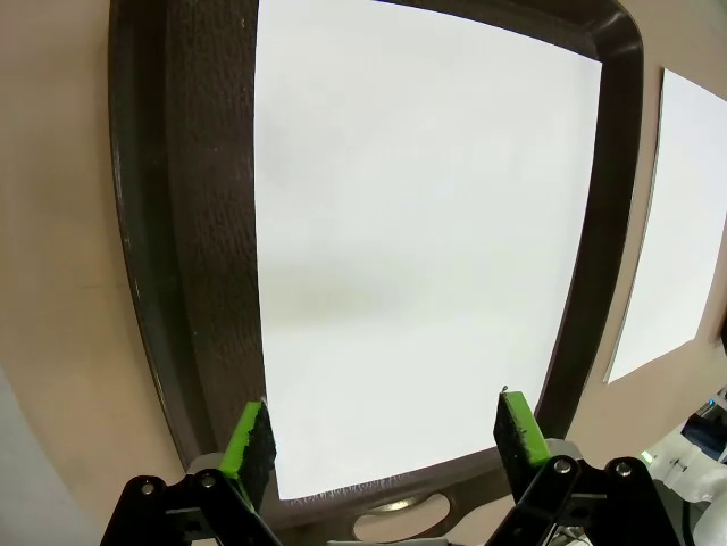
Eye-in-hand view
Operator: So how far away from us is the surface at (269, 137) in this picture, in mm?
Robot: 172
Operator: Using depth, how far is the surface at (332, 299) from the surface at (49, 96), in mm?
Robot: 175
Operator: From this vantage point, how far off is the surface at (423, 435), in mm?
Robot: 274
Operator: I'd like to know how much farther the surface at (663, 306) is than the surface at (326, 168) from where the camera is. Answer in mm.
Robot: 160
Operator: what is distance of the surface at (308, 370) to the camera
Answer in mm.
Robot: 221
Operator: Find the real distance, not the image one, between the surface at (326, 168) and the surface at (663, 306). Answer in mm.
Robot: 379
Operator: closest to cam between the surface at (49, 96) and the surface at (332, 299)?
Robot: surface at (49, 96)
